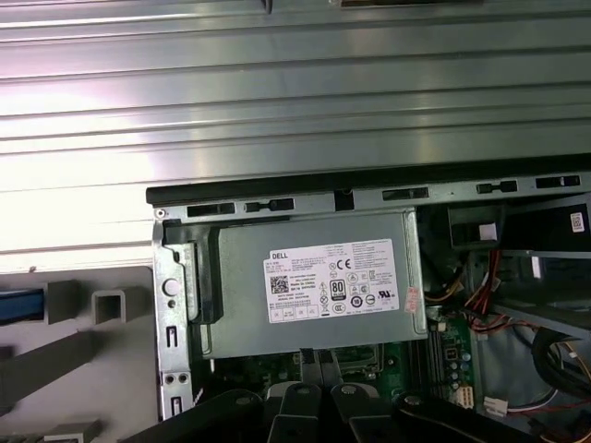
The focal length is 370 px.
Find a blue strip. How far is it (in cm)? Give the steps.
Pixel: (18, 304)
Endpoints: (21, 291), (22, 317)
Apparent size = sqrt((22 - 21)**2 + (317 - 291)**2) = 26 px
True size ~ 2.2 cm
Depth = focal length * true size / apparent size = 370 * 2.2 / 26 = 31.3 cm
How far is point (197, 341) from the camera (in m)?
0.209
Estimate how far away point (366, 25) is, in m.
0.391
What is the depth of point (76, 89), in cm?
38.1
